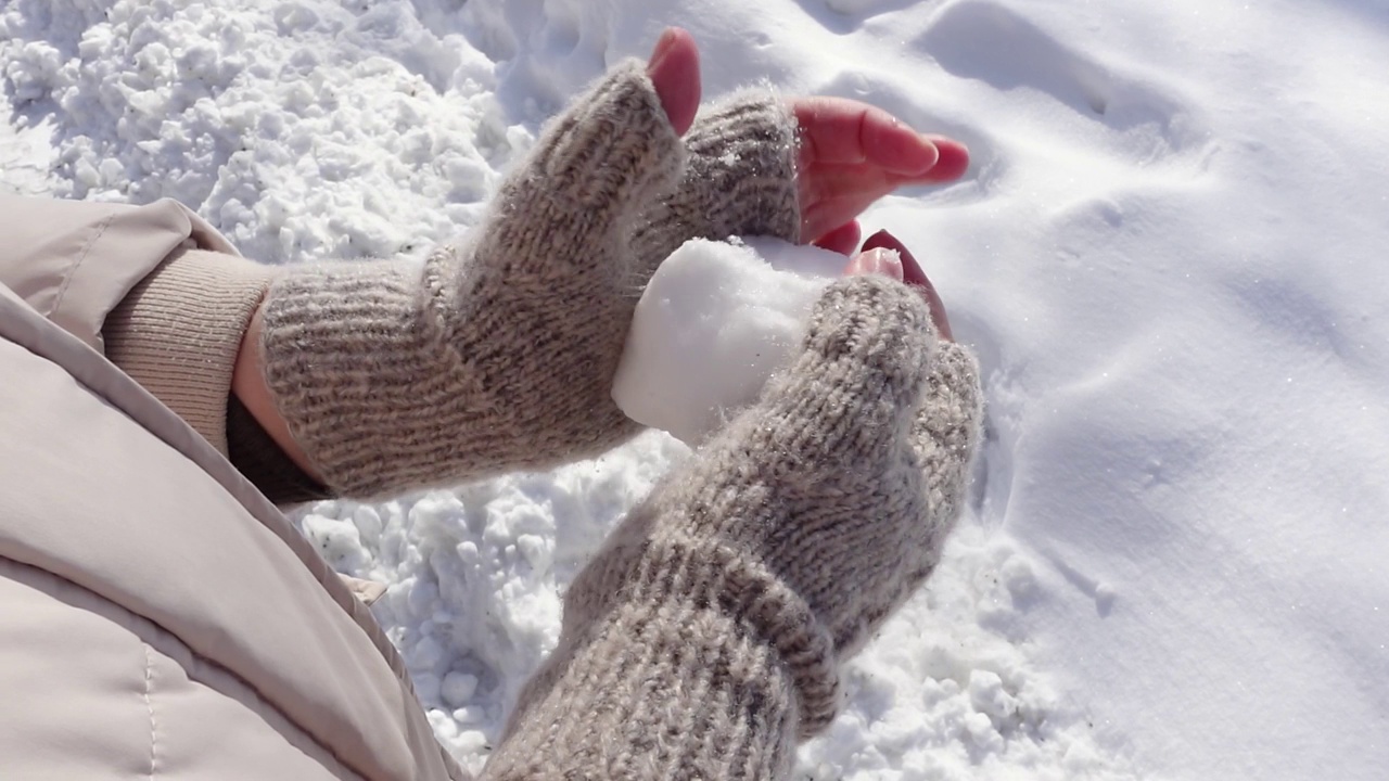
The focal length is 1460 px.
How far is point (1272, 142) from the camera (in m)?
0.60
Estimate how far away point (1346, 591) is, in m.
0.50
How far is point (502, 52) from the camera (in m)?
0.66
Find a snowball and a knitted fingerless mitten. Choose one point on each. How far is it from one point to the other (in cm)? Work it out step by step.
Snowball: at (715, 331), depth ≈ 43.8 cm
Knitted fingerless mitten: at (520, 299), depth ≈ 43.8 cm
Difference across the image ≈ 6.0 cm
Depth difference = 43.8 - 43.8 = 0.0 cm
Total distance = sqrt(difference across the image^2 + depth difference^2) = sqrt(6.0^2 + 0.0^2) = 6.0 cm
